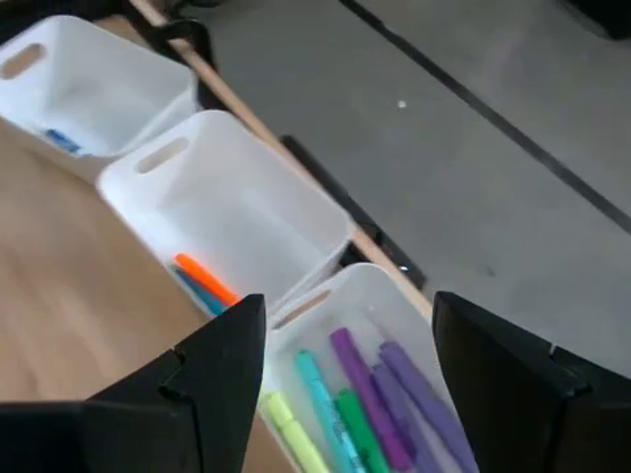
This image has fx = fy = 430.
estimated 3D distance, the spot at pixel (337, 435) to the spot at pixel (213, 405) ... 29 centimeters
farther from lens, the spot at pixel (531, 259) or the spot at pixel (337, 435) ... the spot at pixel (531, 259)
depth at the spot at pixel (78, 234) ... 42 centimeters
lens-to-spot at pixel (505, 455) distance ... 7 centimeters
